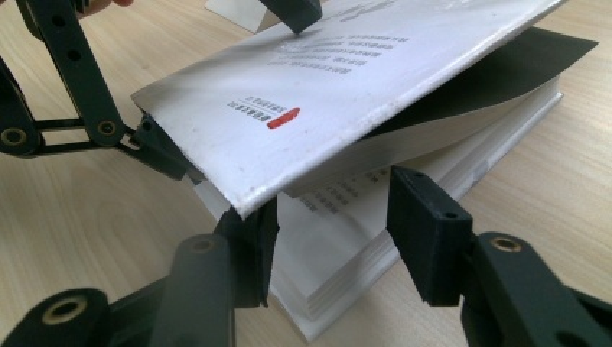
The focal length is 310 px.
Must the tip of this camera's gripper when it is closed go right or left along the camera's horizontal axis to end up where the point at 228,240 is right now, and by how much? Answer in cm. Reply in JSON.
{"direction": "left", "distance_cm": 2.6}

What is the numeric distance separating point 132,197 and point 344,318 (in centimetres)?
12.9

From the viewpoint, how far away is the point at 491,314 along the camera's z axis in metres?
0.061

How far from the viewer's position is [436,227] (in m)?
0.069

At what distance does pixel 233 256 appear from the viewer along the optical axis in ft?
0.235

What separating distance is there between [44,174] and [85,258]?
7.2 cm

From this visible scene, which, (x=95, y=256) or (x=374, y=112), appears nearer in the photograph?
(x=374, y=112)

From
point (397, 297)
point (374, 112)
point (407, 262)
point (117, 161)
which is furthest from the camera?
point (117, 161)

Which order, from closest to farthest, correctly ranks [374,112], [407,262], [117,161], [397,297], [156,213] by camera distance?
[374,112]
[407,262]
[397,297]
[156,213]
[117,161]

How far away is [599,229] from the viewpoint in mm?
148

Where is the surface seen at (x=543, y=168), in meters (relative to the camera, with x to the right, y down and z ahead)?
(0.130, -0.003, 0.170)

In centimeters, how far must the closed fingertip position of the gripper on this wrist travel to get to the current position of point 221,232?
4.9

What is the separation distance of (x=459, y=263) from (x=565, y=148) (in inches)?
6.26

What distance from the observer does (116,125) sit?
12.1 cm

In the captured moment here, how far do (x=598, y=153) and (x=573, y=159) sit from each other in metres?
0.015

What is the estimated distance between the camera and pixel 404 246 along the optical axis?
0.285 ft

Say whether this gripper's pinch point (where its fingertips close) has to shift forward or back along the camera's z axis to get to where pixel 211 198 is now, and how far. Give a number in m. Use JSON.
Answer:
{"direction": "forward", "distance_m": 0.055}

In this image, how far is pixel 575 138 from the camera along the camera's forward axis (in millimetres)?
181

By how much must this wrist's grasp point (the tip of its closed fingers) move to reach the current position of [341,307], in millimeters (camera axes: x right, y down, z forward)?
(7, 51, 21)

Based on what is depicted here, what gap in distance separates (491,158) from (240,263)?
16.0 cm

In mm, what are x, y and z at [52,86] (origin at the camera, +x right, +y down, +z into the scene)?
(-193, -66, 238)

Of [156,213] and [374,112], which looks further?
[156,213]

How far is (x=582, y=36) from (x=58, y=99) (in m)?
0.394

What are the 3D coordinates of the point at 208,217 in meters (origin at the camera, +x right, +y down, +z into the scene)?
(-0.051, 0.023, 0.164)

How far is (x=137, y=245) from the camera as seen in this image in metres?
0.157

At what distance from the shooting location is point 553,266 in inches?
5.49

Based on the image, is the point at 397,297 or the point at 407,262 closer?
the point at 407,262
